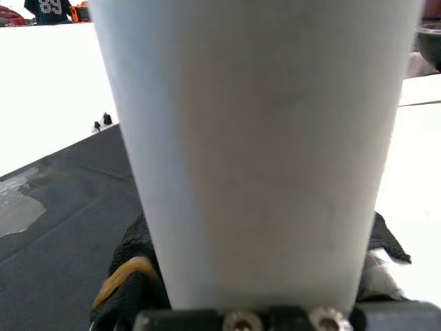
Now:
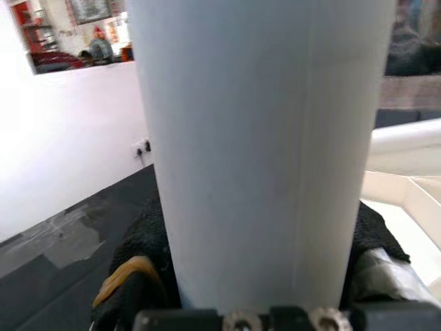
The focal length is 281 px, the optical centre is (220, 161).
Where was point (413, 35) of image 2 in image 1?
out of view
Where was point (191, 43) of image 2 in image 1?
out of view
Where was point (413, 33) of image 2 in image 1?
out of view
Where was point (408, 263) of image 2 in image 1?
on the gripper
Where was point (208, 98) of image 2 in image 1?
out of view
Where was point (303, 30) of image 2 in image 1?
out of view
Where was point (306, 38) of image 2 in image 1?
out of view
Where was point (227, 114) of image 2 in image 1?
out of view
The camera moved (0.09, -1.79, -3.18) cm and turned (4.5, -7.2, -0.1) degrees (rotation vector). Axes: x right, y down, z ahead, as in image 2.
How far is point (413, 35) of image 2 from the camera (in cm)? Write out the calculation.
Same point in image 1: out of view, so can't triangulate
Depth ≈ 89.1 cm
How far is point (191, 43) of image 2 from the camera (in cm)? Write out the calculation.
Same point in image 1: out of view, so can't triangulate
Depth ≈ 4.8 cm
